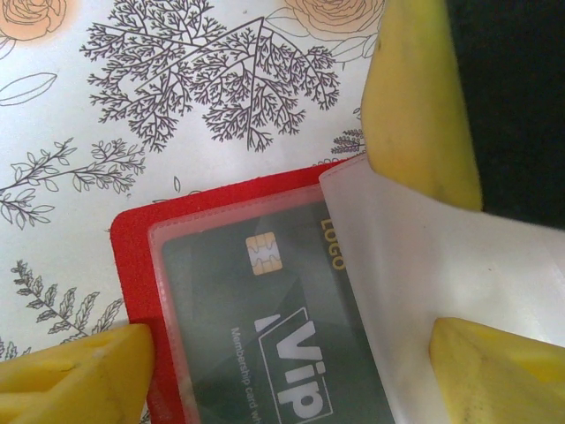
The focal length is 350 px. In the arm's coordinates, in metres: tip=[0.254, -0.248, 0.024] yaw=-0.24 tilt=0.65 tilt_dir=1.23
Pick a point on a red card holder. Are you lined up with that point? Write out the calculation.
Red card holder: pixel (132, 256)
Going straight down, the gripper lands at: (290, 334)
Error right in the picture ≈ -0.047 m
Error up in the picture ≈ 0.024 m
Picture right, in the arm's axes = (cos(yaw), sin(yaw)) = (cos(-0.24), sin(-0.24)) = (0.971, -0.238)
Picture up, in the arm's axes = (-sin(yaw), cos(yaw)) = (0.238, 0.971)
Move = error right × picture right + error up × picture up = -0.047 × (0.971, -0.238) + 0.024 × (0.238, 0.971) = (-0.040, 0.034) m
New position = tip + move = (0.254, -0.248) + (-0.040, 0.034) = (0.214, -0.214) m
Length of the move = √((-0.040)² + 0.034²) = 0.052 m
Lined up (within 0.02 m)? 0.052 ≥ 0.02, so no
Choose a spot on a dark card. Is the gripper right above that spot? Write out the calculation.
Dark card: pixel (264, 352)
Going straight down, the gripper lands at: (290, 334)
Error right in the picture ≈ -0.007 m
Error up in the picture ≈ -0.005 m
Picture right, in the arm's axes = (cos(yaw), sin(yaw)) = (cos(-0.24), sin(-0.24)) = (0.971, -0.238)
Picture up, in the arm's axes = (-sin(yaw), cos(yaw)) = (0.238, 0.971)
Move = error right × picture right + error up × picture up = -0.007 × (0.971, -0.238) + (-0.005) × (0.238, 0.971) = (-0.008, -0.003) m
New position = tip + move = (0.254, -0.248) + (-0.008, -0.003) = (0.246, -0.251) m
Length of the move = √((-0.008)² + (-0.003)²) = 0.009 m
Lined up (within 0.02 m)? 0.009 < 0.02, so yes
